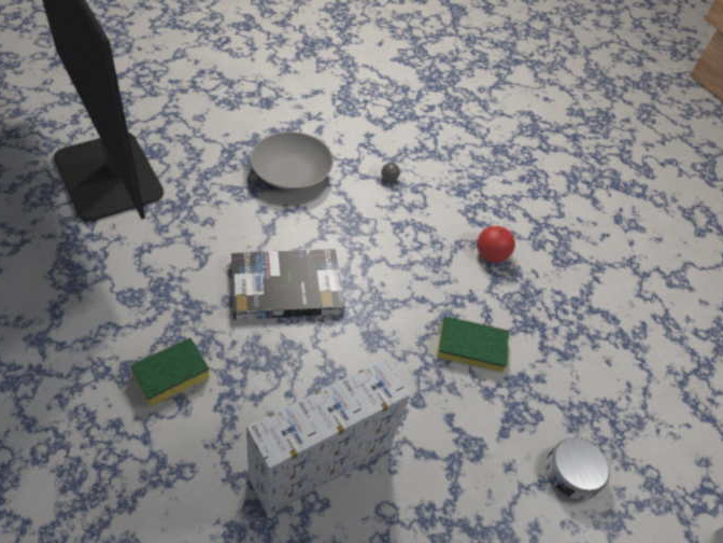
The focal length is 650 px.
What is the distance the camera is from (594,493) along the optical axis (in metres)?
0.963

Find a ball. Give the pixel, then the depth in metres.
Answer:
(391, 171), 1.327 metres

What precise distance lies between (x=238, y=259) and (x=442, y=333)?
1.256 feet

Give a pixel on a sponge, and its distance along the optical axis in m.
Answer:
[170, 371], 0.990 m

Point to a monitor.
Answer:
(105,110)

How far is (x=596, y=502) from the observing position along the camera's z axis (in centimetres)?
98.0

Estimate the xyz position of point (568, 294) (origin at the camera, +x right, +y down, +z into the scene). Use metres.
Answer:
(0.379, 0.042, 1.224)

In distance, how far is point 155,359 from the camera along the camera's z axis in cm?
99.9

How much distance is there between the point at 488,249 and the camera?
3.969 ft

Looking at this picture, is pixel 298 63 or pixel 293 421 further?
pixel 298 63

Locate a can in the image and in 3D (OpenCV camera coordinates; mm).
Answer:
(578, 469), at (315, 288, 972)

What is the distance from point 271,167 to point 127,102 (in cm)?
38.4

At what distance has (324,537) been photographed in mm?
896

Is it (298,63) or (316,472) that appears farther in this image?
(298,63)

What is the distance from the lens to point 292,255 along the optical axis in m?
1.173

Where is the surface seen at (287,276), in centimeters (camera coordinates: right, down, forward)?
(-13.2, 0.8, 114.3)

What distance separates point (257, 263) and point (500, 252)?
444mm

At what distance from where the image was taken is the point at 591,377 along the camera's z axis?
1.117 m

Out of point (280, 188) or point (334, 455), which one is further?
point (280, 188)

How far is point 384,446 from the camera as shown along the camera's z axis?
3.171ft

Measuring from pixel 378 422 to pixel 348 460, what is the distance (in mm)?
92
